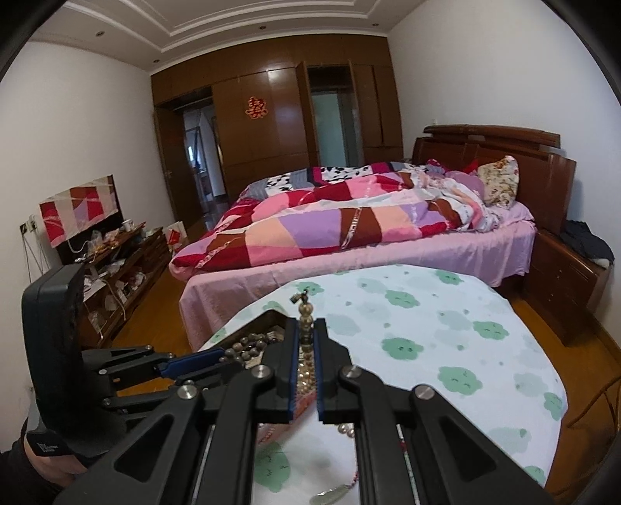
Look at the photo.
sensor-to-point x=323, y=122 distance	3.4 m
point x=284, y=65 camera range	2.4 m
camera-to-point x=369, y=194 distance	1.2 m
